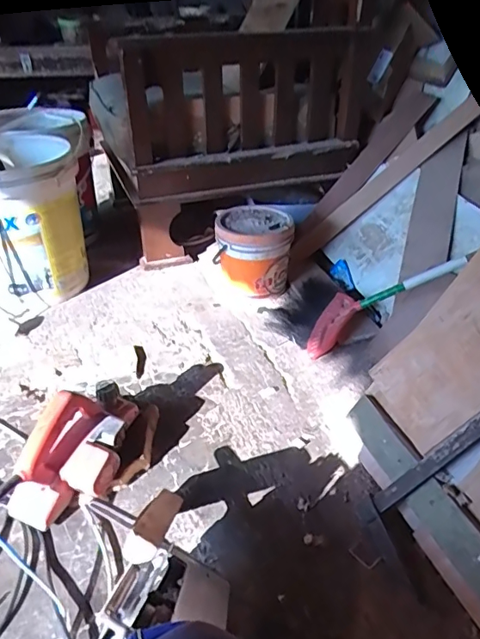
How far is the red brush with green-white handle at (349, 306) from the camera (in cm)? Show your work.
Edges: (308, 356), (465, 256)
True size: about 42.8 cm
Size in the image = sqrt((465 - 308)^2 + (356 - 256)^2) = 186 px
Focal length: about 510 px
Distance = focal length * true size / size in the image = 510 * 42.8 / 186 = 117.4 cm
